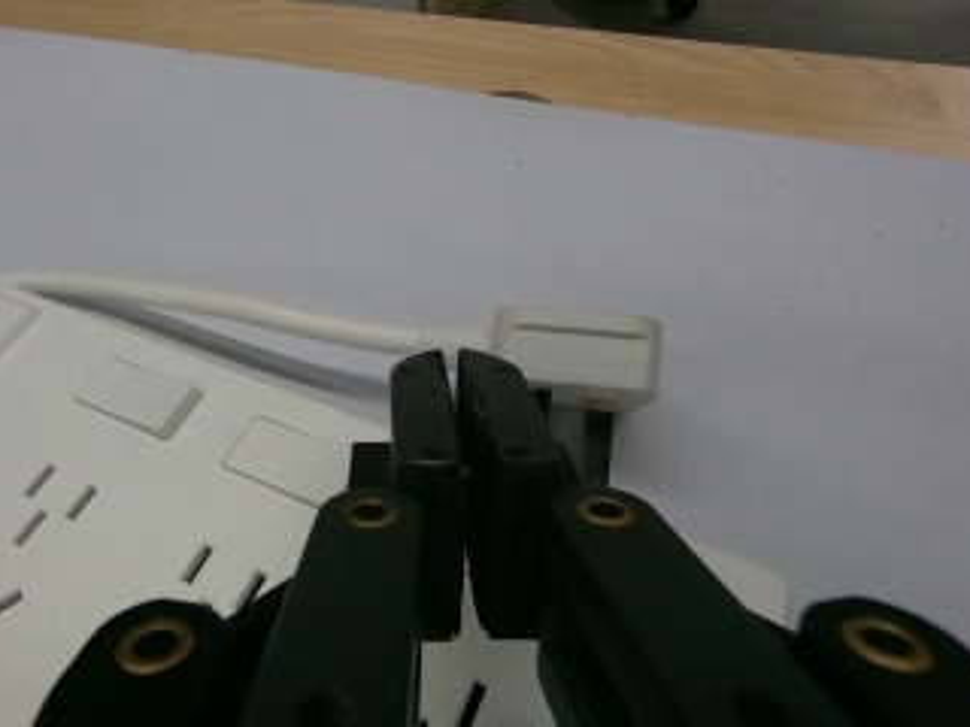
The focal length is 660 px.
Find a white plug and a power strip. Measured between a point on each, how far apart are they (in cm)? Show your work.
White plug: pixel (589, 355), depth ≈ 13.5 cm
Power strip: pixel (56, 471), depth ≈ 14.2 cm
Difference across the image ≈ 11.6 cm
Depth difference = 14.2 − 13.5 = 0.7 cm
Distance = √(difference across the image² + depth difference²) = √(11.6² + 0.7²) = 11.6 cm
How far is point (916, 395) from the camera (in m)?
0.158
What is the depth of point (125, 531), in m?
0.131
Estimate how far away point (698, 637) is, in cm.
5.4
